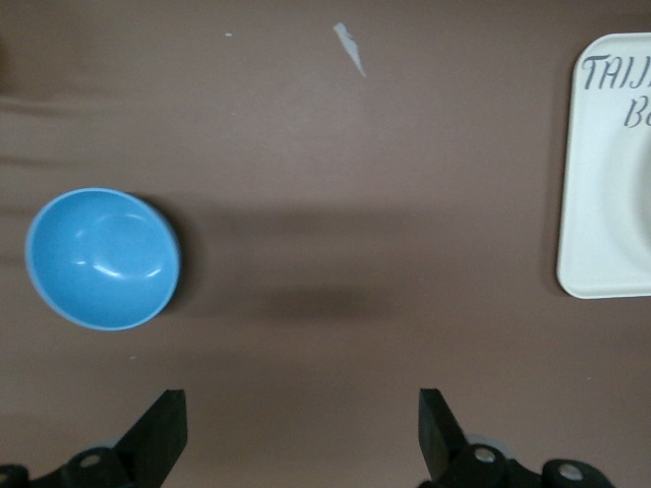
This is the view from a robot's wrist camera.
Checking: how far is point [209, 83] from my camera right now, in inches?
~15.0 in.

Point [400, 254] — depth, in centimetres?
~42.0 cm.

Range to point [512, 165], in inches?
~15.9 in.

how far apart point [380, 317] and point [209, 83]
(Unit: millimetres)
~298 mm.

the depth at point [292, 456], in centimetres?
~46.5 cm.

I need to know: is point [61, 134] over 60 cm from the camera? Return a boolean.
False

